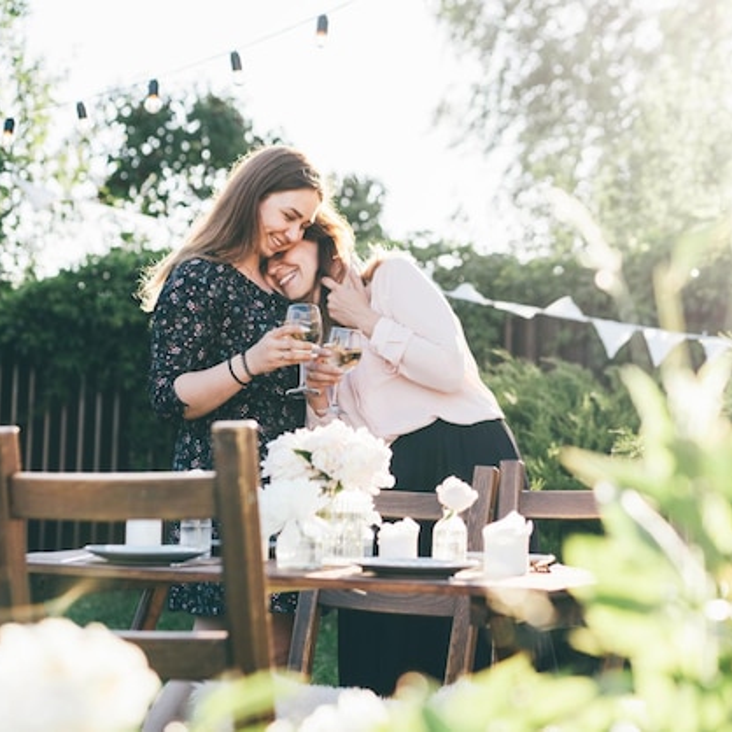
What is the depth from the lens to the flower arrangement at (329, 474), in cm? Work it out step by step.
Edge pixels: (260, 504), (392, 453)
Real size across the line of sight ≈ 24.9 cm
Apparent size = sqrt((392 - 260)^2 + (504 - 453)^2) = 142 px
Focal length ≈ 1340 px
Depth = focal length * real size / apparent size = 1340 * 24.9 / 142 = 235.0 cm
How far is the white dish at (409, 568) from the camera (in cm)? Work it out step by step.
Edge pixels: (357, 563), (472, 567)
Real size across the line of sight ≈ 18.3 cm
Apparent size = sqrt((472 - 357)^2 + (567 - 563)^2) = 115 px
Depth = focal length * real size / apparent size = 1340 * 18.3 / 115 = 213.2 cm
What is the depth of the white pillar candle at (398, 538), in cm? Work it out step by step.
Edge pixels: (377, 538), (418, 538)
Real size across the line of sight ≈ 7.4 cm
Apparent size = 418 - 377 = 41 px
Depth = focal length * real size / apparent size = 1340 * 7.4 / 41 = 241.9 cm
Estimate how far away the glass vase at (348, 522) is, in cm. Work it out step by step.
Edge pixels: (349, 490), (349, 561)
Real size across the line of sight ≈ 12.8 cm
Apparent size = 561 - 490 = 71 px
Depth = focal length * real size / apparent size = 1340 * 12.8 / 71 = 241.6 cm
